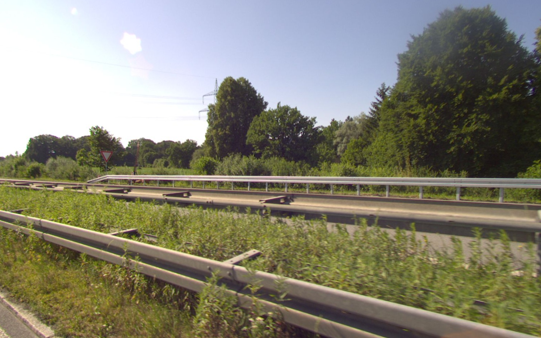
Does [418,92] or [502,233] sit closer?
[502,233]

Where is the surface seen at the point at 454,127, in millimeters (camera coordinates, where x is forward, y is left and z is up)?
(36745, -18365, 4038)

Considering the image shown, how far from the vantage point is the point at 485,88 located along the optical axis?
121 feet

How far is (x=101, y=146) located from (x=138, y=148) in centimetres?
1347

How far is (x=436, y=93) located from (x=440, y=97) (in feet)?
5.19

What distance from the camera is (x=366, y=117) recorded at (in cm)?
5881

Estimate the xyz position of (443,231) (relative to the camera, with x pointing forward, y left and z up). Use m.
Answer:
(3.33, -1.57, -0.55)

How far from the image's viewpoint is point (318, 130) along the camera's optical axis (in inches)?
3084

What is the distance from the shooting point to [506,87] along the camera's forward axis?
34.4m

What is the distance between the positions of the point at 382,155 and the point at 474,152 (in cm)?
1182

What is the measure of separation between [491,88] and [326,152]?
124 ft

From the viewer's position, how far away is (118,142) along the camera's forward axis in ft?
140

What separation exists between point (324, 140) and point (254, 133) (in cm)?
1519

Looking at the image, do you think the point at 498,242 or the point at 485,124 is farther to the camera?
the point at 485,124

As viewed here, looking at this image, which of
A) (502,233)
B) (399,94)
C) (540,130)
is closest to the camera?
(502,233)

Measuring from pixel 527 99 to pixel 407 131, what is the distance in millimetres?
10819

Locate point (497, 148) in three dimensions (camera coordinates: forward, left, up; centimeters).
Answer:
(3551, -2186, 196)

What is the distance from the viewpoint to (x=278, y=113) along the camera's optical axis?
7917 centimetres

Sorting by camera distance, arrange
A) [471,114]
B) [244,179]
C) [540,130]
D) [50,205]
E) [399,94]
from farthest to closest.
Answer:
[399,94] > [471,114] > [540,130] > [244,179] > [50,205]

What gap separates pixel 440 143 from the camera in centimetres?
3751

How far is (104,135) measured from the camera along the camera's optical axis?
42963mm

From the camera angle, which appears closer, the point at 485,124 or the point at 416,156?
the point at 485,124

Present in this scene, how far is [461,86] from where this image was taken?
116ft
